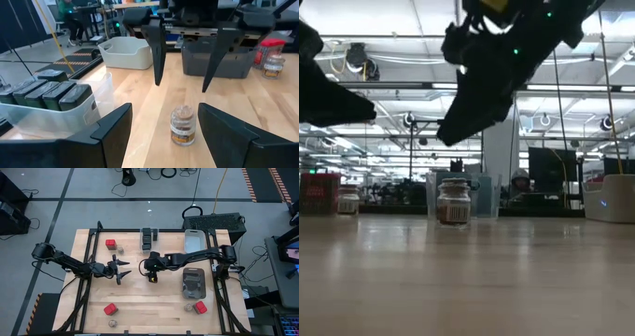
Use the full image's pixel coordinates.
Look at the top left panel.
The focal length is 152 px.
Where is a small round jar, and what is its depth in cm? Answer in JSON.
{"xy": [181, 125], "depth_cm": 23.0}
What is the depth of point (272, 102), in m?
0.321
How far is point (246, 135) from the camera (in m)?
0.061
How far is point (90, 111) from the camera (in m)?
0.263
